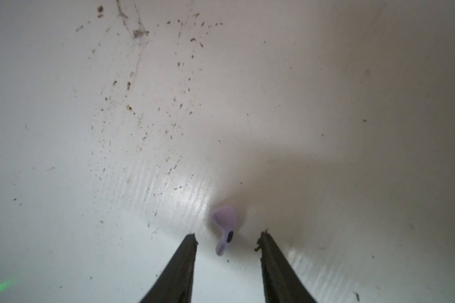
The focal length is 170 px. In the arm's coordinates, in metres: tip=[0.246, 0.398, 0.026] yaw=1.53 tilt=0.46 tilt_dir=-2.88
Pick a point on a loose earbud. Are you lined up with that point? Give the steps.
Loose earbud: at (225, 222)
Where the gripper would land: (227, 235)
Error right in the picture ≈ -0.001 m
Error up in the picture ≈ 0.006 m
Picture right, in the arm's axes = (cos(yaw), sin(yaw)) = (cos(1.53), sin(1.53)) = (0.041, 0.999)
Picture up, in the arm's axes = (-sin(yaw), cos(yaw)) = (-0.999, 0.041)
Move = error right × picture right + error up × picture up = -0.001 × (0.041, 0.999) + 0.006 × (-0.999, 0.041) = (-0.006, -0.001) m
New position = tip + move = (0.246, 0.398) + (-0.006, -0.001) = (0.240, 0.397) m
Length of the move = √((-0.006)² + (-0.001)²) = 0.006 m
Lined up (within 0.02 m)? 0.006 < 0.02, so yes
